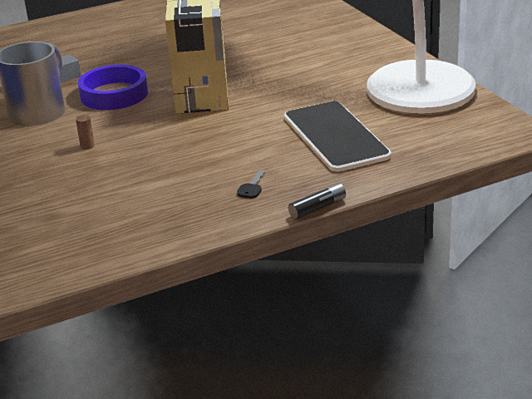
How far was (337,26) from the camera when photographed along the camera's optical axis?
1542mm

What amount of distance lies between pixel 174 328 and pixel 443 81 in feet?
3.526

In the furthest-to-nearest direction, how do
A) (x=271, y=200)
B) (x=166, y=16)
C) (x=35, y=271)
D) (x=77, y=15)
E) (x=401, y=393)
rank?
(x=401, y=393), (x=77, y=15), (x=166, y=16), (x=271, y=200), (x=35, y=271)

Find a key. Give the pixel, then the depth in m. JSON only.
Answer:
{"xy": [252, 187], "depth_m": 1.145}

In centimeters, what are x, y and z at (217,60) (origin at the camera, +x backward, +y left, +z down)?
(-128.5, 6.1, -17.5)

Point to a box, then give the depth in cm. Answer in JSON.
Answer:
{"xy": [196, 55], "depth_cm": 128.0}

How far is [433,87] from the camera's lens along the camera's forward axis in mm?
1302

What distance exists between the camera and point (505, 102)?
50.95 inches

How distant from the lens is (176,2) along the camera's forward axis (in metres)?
1.304

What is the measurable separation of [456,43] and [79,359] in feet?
6.050

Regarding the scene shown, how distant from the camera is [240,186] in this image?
3.768 ft

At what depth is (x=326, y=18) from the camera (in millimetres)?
1570

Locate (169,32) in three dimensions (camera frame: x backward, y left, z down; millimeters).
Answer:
(-1262, 118, -206)

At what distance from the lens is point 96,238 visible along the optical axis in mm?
1081

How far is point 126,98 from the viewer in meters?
1.341

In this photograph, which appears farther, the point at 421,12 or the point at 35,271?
the point at 421,12

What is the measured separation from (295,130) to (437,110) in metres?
0.179

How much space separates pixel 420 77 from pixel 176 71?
0.311 m

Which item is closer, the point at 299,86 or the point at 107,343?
the point at 299,86
